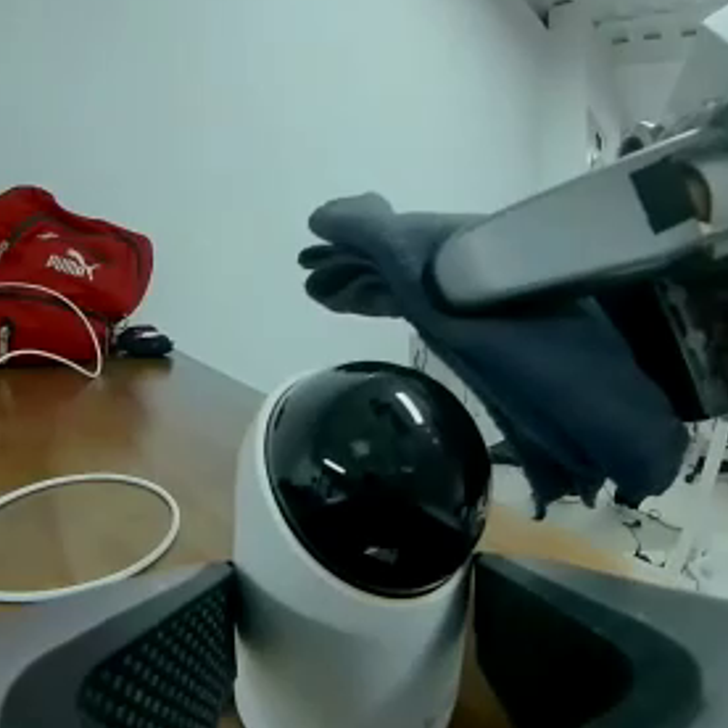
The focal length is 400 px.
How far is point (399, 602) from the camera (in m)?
0.072
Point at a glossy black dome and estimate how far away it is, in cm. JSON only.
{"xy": [375, 457], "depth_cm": 7.5}
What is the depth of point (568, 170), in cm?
198.9
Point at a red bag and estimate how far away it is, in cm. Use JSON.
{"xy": [6, 241], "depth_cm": 48.5}
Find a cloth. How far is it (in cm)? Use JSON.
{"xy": [557, 378], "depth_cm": 10.0}
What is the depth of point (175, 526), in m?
0.207
